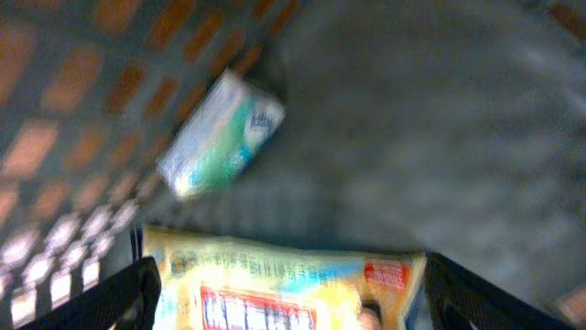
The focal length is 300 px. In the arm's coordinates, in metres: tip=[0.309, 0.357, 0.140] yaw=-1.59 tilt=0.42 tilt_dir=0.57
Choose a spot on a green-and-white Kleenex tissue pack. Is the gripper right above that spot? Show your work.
Green-and-white Kleenex tissue pack: at (224, 133)
Going straight down, the gripper lands at: (334, 196)
Gap right in the image: about -0.056 m
Gap up in the image: about 0.043 m
Image right, in the arm's axes = (cos(yaw), sin(yaw)) = (cos(-1.59), sin(-1.59)) = (-0.019, -1.000)
Image up, in the arm's axes = (-sin(yaw), cos(yaw)) = (1.000, -0.019)
Move = gap right * image right + gap up * image up = -0.056 * (-0.019, -1.000) + 0.043 * (1.000, -0.019) = (0.044, 0.055) m
Goal = tip + move = (0.309, 0.357) + (0.044, 0.055) = (0.353, 0.412) m
Length of the move = sqrt(0.044^2 + 0.055^2) = 0.070 m
Lined up (within 0.02 m)? 0.070 >= 0.02, so no
